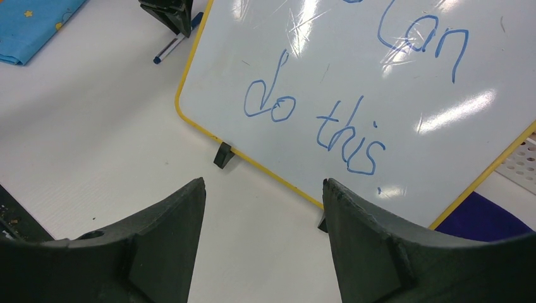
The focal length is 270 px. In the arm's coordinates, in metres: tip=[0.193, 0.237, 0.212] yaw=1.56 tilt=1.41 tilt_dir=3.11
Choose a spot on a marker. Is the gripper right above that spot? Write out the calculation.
Marker: pixel (158, 59)
Spot straight below the gripper: (240, 250)
Gap right in the picture ≈ -0.144 m
Gap up in the picture ≈ 0.285 m
Picture right, in the arm's axes = (cos(yaw), sin(yaw)) = (cos(1.56), sin(1.56)) = (0.011, 1.000)
Picture up, in the arm's axes = (-sin(yaw), cos(yaw)) = (-1.000, 0.011)
Move = gap right × picture right + gap up × picture up = -0.144 × (0.011, 1.000) + 0.285 × (-1.000, 0.011) = (-0.287, -0.141) m
Target = tip + move = (0.193, 0.237) + (-0.287, -0.141) = (-0.094, 0.096) m
Length of the move = √((-0.287)² + (-0.141)²) = 0.320 m
Lined up (within 0.02 m)? 0.320 ≥ 0.02, so no
